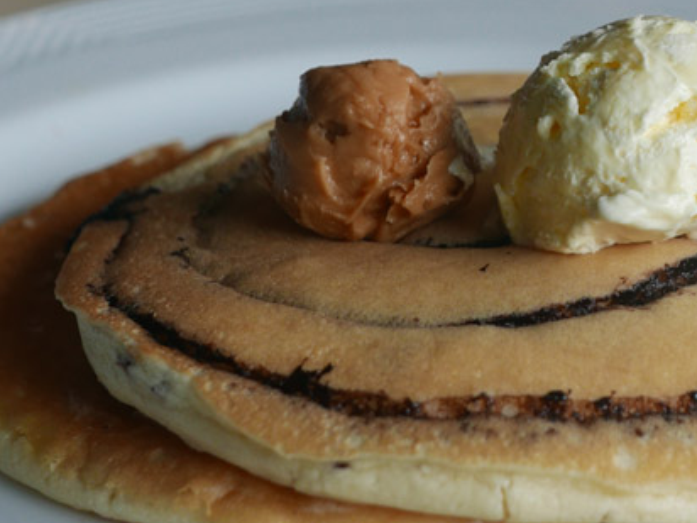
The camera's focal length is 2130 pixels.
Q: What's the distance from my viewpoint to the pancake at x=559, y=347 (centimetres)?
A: about 31.8 centimetres
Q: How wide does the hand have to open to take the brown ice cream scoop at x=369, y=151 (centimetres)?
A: about 3.3 centimetres
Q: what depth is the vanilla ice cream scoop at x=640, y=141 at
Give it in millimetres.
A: about 332 millimetres
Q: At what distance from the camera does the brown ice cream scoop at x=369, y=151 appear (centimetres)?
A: about 34.0 centimetres
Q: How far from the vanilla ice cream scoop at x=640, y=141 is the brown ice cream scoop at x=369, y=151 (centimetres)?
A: about 4.4 centimetres
